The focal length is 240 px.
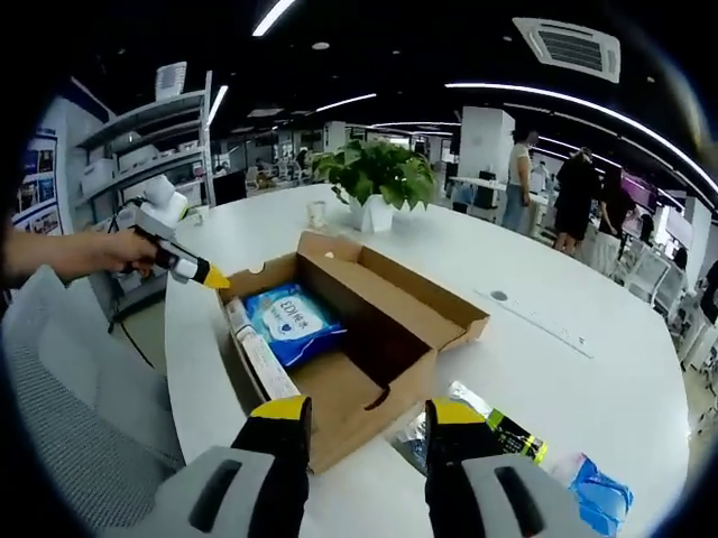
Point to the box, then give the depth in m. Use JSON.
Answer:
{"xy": [370, 420], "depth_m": 0.188}

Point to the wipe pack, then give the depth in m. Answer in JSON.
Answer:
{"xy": [294, 319], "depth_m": 0.334}

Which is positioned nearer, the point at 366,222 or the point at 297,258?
the point at 297,258

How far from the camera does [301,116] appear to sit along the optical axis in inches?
203.23

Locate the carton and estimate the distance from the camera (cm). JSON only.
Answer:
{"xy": [264, 364], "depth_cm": 22.3}

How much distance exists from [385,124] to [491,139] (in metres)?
2.885

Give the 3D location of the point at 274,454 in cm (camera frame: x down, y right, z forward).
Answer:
(5.5, -3.1, 6.1)

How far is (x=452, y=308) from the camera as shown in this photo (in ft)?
1.182

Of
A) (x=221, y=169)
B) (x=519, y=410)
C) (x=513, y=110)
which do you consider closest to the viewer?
(x=519, y=410)

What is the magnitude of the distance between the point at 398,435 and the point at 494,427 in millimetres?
115

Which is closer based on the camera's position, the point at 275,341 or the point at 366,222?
the point at 275,341

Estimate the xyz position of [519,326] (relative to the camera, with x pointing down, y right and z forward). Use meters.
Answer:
(0.069, 0.281, 0.371)

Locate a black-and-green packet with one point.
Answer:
[498,430]

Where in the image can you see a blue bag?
[595,493]

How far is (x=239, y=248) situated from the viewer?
0.646 meters

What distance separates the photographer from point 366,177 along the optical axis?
1.885 ft

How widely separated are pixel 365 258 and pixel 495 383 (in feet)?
1.123

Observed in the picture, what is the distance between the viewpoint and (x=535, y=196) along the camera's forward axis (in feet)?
8.388

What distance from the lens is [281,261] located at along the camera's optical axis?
383 millimetres

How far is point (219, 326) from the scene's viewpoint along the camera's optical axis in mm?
358

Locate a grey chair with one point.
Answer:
(67, 426)

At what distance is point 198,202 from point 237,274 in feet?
6.849

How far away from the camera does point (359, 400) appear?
10.22 inches
